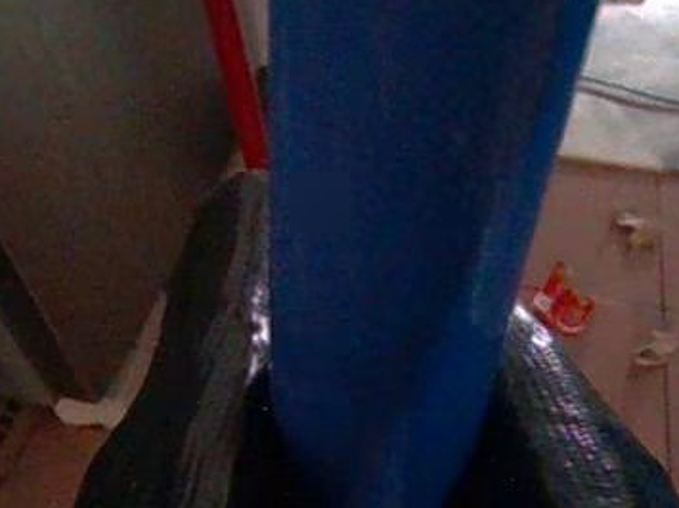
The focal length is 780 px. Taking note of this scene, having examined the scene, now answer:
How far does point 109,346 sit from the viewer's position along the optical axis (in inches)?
35.68

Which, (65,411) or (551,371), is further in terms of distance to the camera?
(65,411)

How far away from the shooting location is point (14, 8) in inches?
26.39

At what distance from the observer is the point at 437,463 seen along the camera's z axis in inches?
2.53

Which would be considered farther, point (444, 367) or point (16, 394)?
point (16, 394)

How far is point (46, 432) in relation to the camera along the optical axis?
96.6cm

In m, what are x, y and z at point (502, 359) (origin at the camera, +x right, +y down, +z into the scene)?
(0.014, 0.009, 0.070)

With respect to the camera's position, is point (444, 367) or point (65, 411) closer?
point (444, 367)

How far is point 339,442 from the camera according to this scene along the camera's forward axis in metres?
0.062

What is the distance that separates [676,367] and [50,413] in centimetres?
79.4

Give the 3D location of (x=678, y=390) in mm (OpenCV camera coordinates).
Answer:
(410, 167, 963)

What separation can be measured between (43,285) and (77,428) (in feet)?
0.928

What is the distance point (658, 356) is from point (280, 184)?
1027 millimetres

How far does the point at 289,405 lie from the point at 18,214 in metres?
0.719

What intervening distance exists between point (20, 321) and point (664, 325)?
79.1 centimetres

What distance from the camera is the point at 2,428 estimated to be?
0.925 metres

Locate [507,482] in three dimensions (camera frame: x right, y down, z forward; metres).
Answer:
(0.014, 0.019, 0.063)

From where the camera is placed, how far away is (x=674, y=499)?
6.3 centimetres

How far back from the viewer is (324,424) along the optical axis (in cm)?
6.1

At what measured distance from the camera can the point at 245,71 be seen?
548 mm
